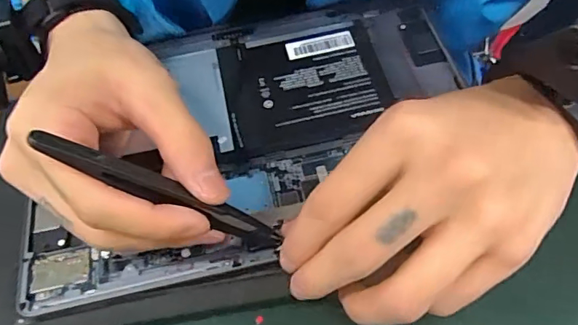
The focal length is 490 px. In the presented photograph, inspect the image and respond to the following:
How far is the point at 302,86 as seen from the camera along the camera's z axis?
302 mm

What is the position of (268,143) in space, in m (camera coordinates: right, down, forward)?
(-0.011, -0.011, 0.280)

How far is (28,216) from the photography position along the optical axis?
260mm

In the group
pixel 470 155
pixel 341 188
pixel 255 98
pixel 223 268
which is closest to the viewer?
pixel 470 155

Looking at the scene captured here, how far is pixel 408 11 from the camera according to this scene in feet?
1.072

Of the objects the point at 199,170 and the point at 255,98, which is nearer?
the point at 199,170

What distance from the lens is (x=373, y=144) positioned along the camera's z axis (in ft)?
0.628

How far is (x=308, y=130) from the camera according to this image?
11.16 inches

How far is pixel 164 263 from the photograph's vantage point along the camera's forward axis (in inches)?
9.65

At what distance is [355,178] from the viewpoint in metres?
0.194

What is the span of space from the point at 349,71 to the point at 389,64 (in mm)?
27

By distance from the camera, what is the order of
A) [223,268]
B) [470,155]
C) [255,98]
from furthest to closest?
1. [255,98]
2. [223,268]
3. [470,155]

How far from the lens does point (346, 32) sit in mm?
321

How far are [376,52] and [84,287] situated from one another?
21.7cm

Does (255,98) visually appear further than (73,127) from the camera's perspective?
Yes

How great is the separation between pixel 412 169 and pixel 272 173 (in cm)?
10.4

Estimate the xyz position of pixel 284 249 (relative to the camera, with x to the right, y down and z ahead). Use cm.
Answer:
(-0.2, 4.0, 22.4)

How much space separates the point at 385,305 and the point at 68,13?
0.699ft

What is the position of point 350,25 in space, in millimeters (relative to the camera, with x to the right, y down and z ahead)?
(41, -91, 327)

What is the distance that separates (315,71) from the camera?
12.04 inches

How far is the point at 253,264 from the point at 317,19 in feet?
0.577

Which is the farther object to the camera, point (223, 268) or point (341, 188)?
point (223, 268)
